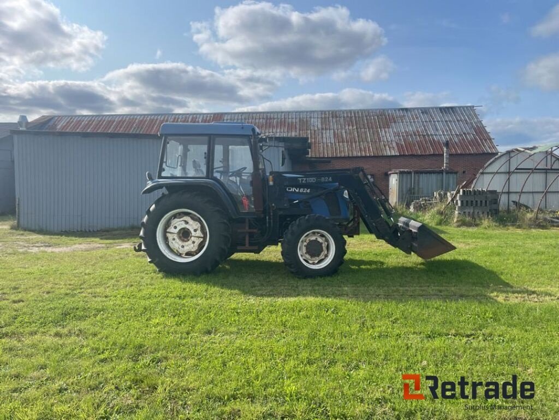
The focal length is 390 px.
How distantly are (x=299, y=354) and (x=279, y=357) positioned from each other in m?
0.17

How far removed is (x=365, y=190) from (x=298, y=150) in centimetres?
1144

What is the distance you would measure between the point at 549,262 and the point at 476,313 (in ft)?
11.6

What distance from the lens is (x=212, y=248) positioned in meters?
5.93

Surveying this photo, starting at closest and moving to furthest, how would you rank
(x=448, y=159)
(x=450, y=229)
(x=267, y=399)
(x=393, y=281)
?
(x=267, y=399) → (x=393, y=281) → (x=450, y=229) → (x=448, y=159)

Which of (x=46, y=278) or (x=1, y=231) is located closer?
(x=46, y=278)

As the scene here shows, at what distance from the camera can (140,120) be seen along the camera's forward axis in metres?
27.1

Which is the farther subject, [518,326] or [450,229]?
[450,229]

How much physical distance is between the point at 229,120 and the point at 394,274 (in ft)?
76.0

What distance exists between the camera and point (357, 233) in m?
6.67

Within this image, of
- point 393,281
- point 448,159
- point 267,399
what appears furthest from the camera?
point 448,159

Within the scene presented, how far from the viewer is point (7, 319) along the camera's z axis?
163 inches

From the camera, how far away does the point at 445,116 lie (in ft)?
82.1

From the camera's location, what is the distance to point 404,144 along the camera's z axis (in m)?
22.7

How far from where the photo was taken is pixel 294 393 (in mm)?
2723

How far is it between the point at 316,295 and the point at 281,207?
1775 millimetres

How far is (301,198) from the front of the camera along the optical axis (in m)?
6.48

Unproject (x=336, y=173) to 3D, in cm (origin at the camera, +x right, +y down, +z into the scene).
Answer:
(93, -60, 642)

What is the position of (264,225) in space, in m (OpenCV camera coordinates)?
(-0.24, 0.24, 6.32)

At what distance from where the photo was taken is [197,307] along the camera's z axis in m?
4.48

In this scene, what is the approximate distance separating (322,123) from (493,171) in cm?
1211

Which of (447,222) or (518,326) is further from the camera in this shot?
(447,222)

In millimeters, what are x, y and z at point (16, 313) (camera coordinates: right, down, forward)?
(-2919, 1143, 4312)
